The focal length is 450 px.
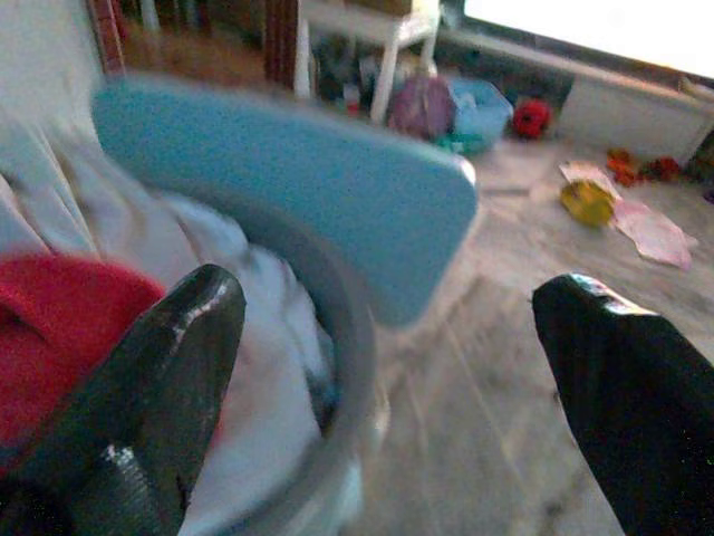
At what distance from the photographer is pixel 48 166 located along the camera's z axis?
0.843ft

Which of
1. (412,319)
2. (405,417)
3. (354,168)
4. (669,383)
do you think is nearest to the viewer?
(669,383)

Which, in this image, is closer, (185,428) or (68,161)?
(185,428)

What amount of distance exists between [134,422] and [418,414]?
0.908 meters

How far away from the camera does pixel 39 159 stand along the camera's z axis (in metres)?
0.259

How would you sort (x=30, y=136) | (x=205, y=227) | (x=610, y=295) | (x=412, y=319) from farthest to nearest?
(x=412, y=319), (x=205, y=227), (x=30, y=136), (x=610, y=295)

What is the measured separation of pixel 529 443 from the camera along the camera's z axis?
88.8 centimetres

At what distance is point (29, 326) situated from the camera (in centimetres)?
16.5

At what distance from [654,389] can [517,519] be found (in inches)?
34.70

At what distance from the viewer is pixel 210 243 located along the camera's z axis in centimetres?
32.7

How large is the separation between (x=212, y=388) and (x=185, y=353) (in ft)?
0.050

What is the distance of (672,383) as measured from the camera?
62 mm

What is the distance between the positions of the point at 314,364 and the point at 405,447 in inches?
25.72

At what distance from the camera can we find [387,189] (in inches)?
15.48

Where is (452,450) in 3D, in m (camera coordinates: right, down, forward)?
(0.182, 0.365, 0.862)

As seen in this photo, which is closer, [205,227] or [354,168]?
[205,227]

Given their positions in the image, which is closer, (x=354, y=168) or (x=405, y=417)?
(x=354, y=168)

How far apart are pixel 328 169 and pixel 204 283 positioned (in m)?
0.325

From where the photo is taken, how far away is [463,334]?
1064mm

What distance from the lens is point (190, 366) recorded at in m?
0.072

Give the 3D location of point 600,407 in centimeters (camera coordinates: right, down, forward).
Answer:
(4.2, 2.5, 7.7)

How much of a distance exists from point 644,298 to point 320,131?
3.954 feet

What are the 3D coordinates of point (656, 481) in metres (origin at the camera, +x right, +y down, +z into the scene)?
(0.043, 0.032, 0.065)
